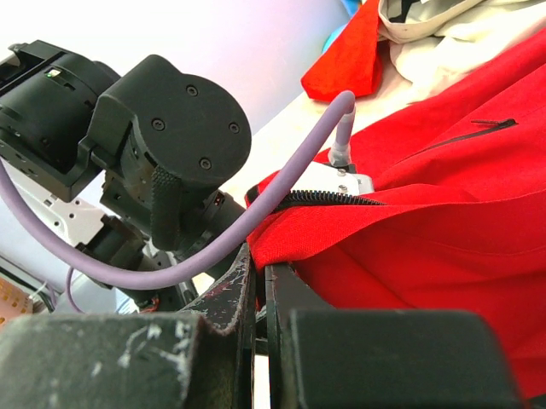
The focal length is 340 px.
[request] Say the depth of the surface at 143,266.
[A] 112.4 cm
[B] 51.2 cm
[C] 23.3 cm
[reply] [B] 51.2 cm
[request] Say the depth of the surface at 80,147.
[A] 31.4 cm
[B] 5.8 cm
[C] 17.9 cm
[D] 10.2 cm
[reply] [C] 17.9 cm
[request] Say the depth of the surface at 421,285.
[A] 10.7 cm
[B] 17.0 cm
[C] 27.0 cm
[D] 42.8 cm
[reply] [B] 17.0 cm
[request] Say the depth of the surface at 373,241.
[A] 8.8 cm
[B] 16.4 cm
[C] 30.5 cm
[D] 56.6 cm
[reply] [B] 16.4 cm
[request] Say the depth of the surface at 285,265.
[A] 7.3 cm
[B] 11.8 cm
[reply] [B] 11.8 cm
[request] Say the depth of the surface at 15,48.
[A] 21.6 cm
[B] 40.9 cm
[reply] [A] 21.6 cm
